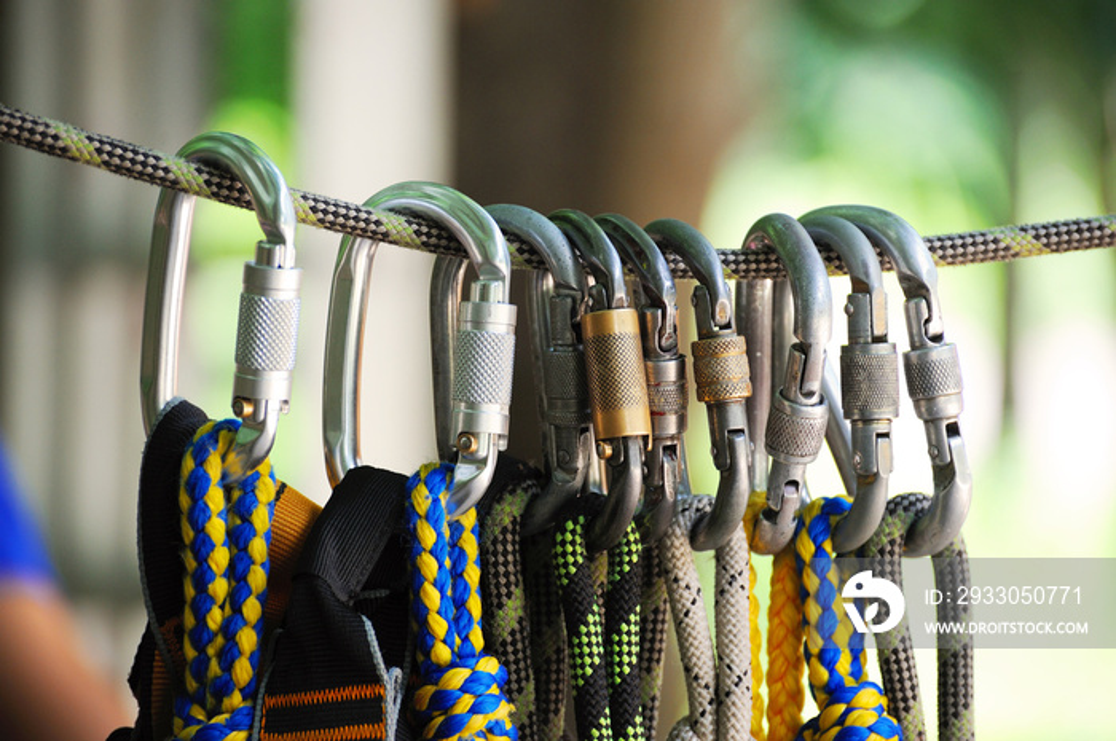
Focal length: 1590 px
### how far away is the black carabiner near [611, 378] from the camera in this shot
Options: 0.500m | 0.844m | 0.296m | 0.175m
0.500m

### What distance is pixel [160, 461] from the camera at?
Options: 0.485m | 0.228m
0.485m

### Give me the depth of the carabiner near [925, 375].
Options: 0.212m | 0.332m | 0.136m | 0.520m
0.520m

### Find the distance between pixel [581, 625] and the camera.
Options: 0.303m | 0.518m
0.518m

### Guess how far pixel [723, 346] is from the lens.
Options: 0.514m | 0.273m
0.514m

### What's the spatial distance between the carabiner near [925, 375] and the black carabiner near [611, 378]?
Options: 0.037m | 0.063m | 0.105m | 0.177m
0.105m

